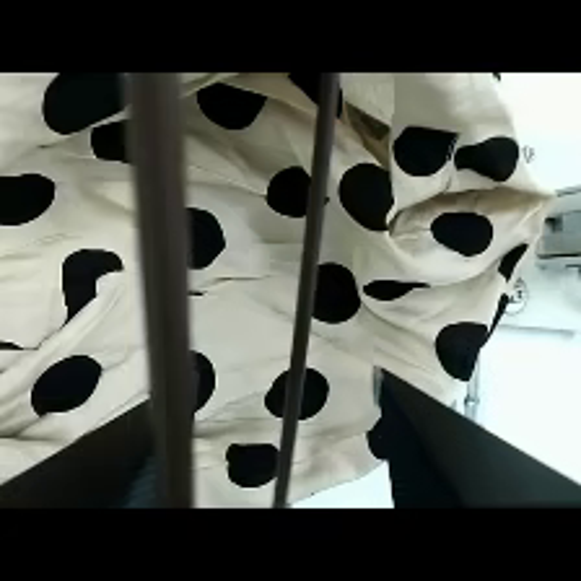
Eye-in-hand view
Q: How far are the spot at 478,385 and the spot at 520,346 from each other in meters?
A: 0.034 meters or so.
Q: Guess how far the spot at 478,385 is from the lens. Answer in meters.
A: Around 0.332 meters.
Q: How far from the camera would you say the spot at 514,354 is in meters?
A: Roughly 0.340 meters.
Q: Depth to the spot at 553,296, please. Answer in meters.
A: About 0.345 meters from the camera.
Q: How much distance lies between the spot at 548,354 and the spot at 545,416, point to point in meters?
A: Estimated: 0.035 meters.
